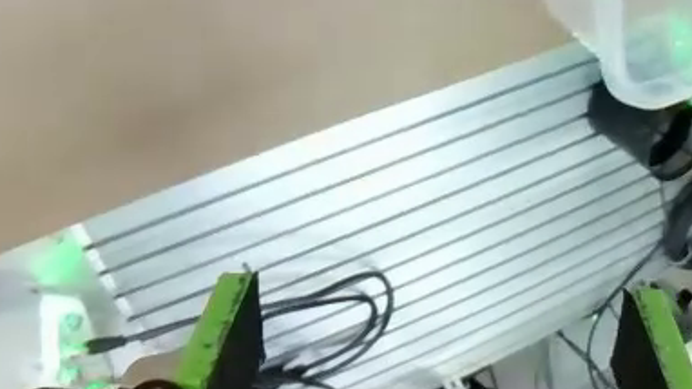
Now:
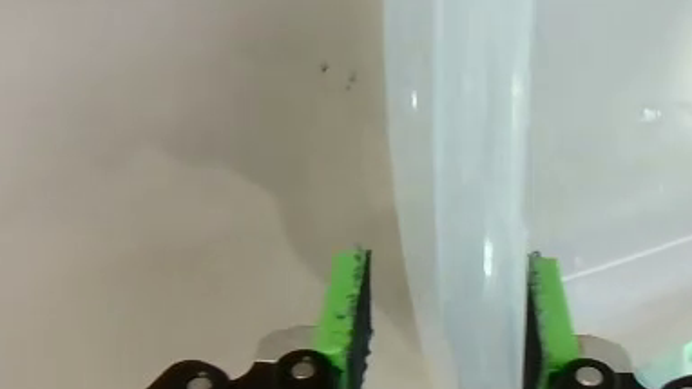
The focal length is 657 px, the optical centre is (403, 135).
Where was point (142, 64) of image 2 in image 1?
out of view
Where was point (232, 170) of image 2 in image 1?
out of view
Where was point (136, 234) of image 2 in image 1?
out of view
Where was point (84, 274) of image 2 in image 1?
out of view
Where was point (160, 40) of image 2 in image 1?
out of view
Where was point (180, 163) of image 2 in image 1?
out of view
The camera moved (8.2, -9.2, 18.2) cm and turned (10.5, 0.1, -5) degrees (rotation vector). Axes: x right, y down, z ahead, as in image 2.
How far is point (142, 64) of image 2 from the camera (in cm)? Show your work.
Same point in image 1: out of view, so can't triangulate
Estimated depth ≈ 15.3 cm
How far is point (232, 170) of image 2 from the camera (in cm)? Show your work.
Same point in image 1: out of view, so can't triangulate
Estimated depth ≈ 17.1 cm
